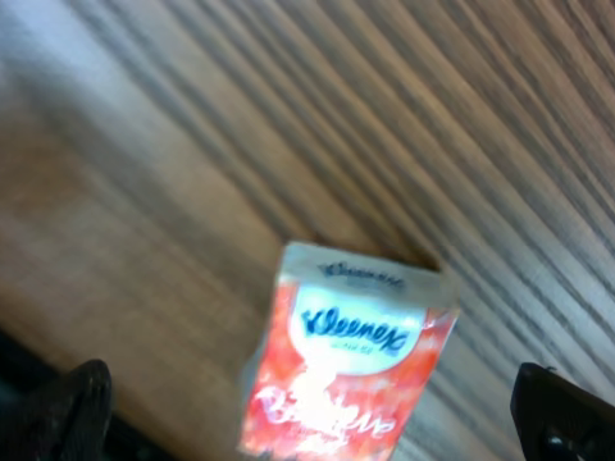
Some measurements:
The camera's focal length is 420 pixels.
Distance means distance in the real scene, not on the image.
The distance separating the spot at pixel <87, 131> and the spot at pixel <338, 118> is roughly 0.08 m.
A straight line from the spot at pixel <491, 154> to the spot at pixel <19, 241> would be 0.16 m long.
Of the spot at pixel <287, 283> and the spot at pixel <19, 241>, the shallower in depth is the spot at pixel <287, 283>.
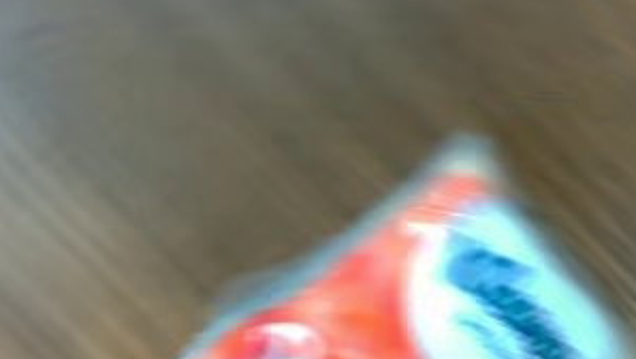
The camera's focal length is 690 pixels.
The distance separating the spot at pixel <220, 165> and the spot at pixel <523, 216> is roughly 0.06 m.
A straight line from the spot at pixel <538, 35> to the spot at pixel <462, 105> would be 0.02 m long.
